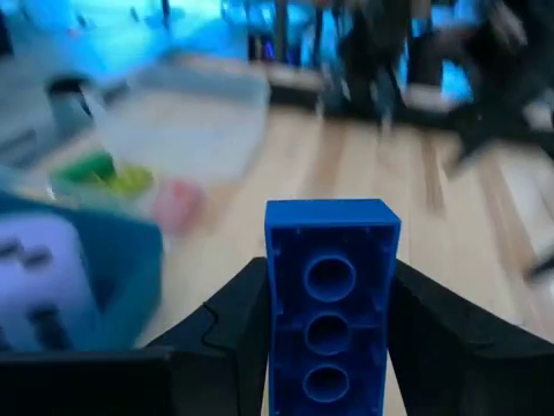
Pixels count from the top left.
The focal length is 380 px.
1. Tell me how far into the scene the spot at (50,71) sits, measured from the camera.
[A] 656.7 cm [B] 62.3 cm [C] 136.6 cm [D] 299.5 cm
[D]
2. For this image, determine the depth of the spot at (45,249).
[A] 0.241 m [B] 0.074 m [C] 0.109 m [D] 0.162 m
[A]
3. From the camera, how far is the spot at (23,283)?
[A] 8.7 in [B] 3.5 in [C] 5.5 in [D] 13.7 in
[A]
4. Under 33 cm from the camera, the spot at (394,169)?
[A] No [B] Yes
[A]
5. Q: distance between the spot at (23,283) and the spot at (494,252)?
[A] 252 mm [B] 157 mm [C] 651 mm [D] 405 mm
[D]
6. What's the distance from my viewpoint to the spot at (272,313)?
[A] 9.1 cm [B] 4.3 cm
[A]
